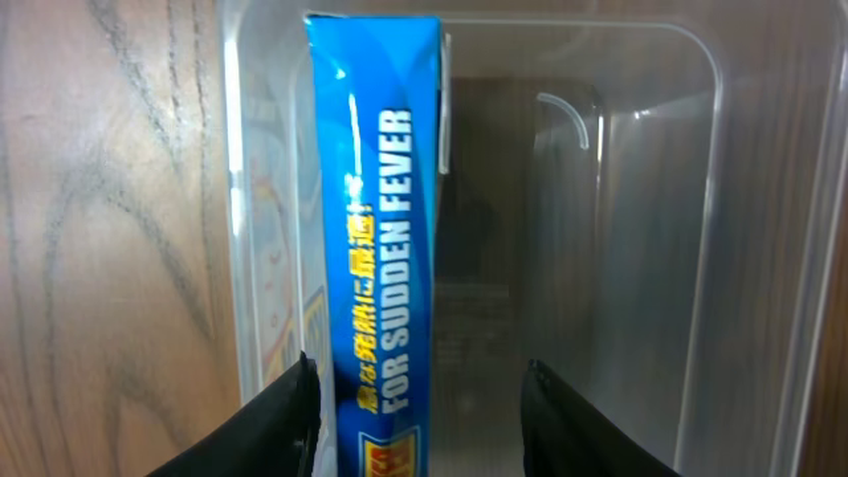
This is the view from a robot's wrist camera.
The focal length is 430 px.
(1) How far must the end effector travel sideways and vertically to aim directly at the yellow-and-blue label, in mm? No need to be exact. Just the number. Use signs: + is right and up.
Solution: (-6, 41)
